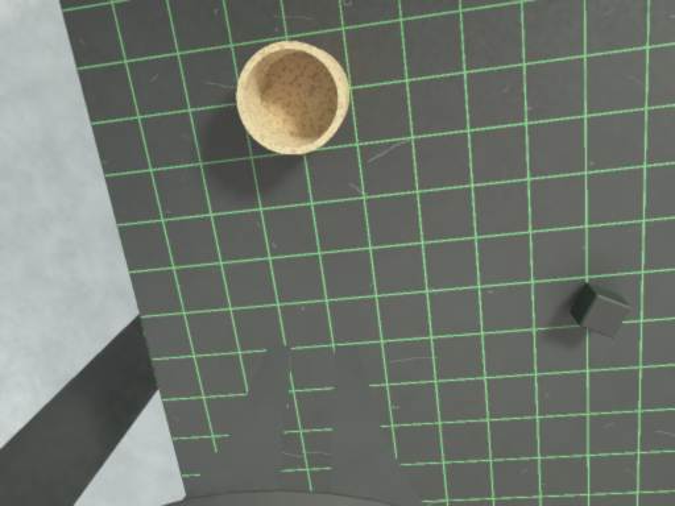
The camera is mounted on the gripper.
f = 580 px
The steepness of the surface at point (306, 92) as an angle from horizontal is 0 degrees.
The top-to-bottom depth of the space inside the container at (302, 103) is 0.036 m.
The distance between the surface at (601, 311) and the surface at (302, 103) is 0.209 m.
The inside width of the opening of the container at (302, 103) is 0.048 m.
